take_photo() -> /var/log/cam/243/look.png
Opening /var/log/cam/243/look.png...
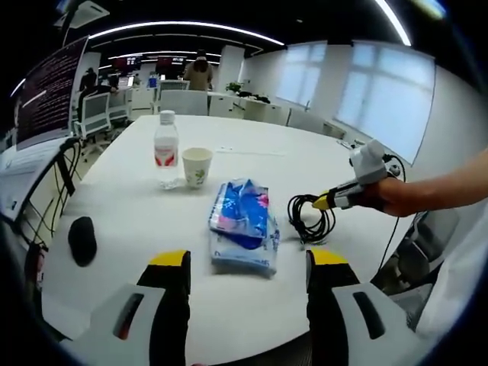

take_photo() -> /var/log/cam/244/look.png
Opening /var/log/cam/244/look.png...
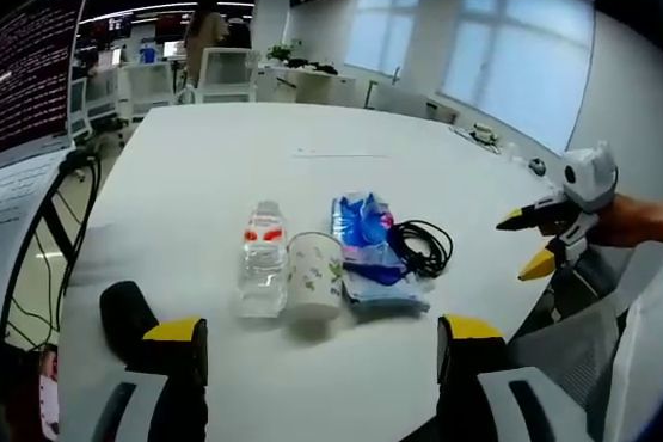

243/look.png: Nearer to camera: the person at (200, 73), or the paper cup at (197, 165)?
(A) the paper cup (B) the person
(A) the paper cup
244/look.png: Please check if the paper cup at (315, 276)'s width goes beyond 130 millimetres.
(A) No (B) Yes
(A) No
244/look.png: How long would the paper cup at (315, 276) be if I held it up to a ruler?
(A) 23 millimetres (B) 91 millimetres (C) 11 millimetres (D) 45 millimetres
(B) 91 millimetres
